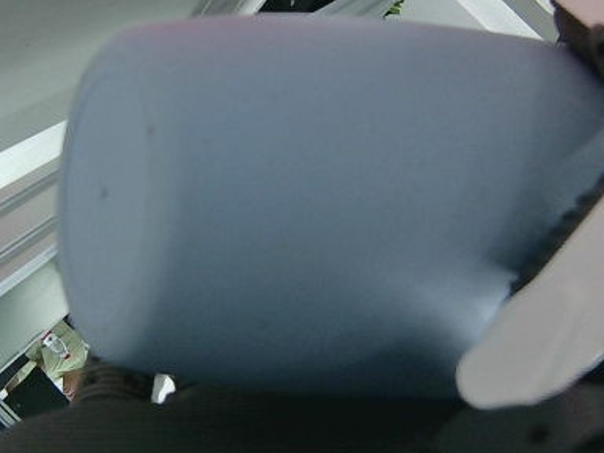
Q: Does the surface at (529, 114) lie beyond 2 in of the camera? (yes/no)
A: Yes
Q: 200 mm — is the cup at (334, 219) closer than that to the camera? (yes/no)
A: Yes
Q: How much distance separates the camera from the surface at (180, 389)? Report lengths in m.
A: 0.123 m
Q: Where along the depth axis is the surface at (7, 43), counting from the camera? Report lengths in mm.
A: 606 mm
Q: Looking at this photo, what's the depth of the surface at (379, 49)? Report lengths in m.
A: 0.115 m
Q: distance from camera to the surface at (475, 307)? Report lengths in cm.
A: 11.6 cm
